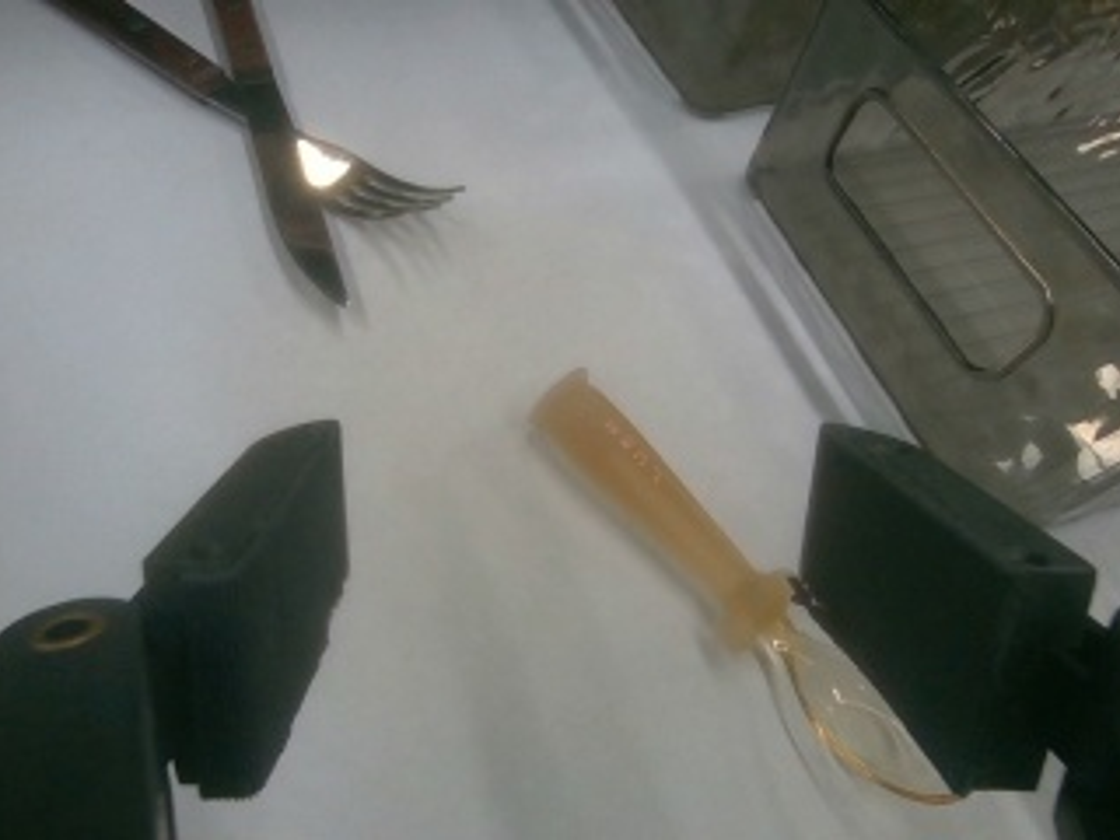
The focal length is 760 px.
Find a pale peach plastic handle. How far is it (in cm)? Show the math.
Location: (582, 421)
Endpoints: (547, 393), (774, 631)
Apparent size = √((774 - 547)² + (631 - 393)²) = 329 px
True size ≈ 8.2 cm
Depth = focal length × true size / apparent size = 760 × 8.2 / 329 = 18.9 cm
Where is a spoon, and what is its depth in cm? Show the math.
Location: (855, 726)
Endpoints: (721, 621), (774, 575)
Apparent size = √((774 - 721)² + (621 - 575)²) = 70 px
True size ≈ 1.8 cm
Depth = focal length × true size / apparent size = 760 × 1.8 / 70 = 19.5 cm
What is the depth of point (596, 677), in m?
0.178
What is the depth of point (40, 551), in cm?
17.8
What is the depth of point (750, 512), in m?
0.205
